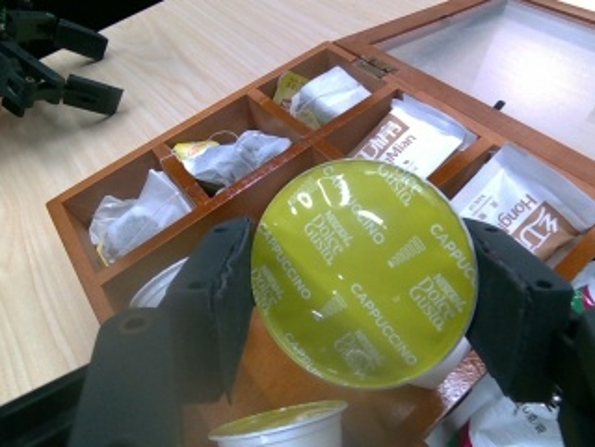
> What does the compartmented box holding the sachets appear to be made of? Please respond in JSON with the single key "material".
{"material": "wood"}
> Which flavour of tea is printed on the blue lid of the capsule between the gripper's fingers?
The lid is green and reads "Cappuccino".
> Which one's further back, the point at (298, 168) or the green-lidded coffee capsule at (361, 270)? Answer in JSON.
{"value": "point at (298, 168)"}
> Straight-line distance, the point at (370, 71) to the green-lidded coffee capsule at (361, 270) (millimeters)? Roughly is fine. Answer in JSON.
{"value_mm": 186}
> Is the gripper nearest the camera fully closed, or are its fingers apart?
Its fingers are apart, with a coffee capsule between them.
